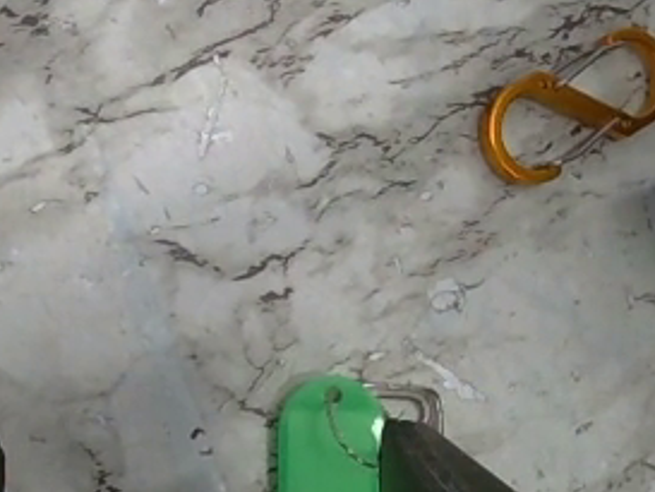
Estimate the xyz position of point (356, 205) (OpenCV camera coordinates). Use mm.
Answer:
(5, -8, 195)

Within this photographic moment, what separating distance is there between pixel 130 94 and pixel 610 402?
12.7 cm

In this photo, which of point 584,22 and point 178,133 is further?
point 584,22

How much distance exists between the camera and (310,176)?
191 millimetres

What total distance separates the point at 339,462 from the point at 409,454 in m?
0.06

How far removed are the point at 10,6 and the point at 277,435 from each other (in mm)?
95

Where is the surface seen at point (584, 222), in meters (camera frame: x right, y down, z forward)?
(0.057, -0.005, 0.218)

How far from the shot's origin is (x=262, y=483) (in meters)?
0.18

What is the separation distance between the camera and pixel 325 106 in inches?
7.60

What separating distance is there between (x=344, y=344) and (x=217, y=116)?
2.05 inches

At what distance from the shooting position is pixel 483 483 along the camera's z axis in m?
0.11

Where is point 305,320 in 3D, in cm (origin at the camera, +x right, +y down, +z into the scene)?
(-0.5, 1.5, 18.8)

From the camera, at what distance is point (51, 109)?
0.17m

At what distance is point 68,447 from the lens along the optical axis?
0.549 feet

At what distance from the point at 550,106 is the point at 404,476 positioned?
0.371 ft

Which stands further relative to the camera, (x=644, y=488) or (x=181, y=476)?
(x=644, y=488)

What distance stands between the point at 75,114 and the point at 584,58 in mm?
115

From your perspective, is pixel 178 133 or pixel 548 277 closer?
pixel 178 133

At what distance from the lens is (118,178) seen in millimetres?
174

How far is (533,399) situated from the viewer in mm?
210

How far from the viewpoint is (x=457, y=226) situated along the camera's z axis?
8.04 inches
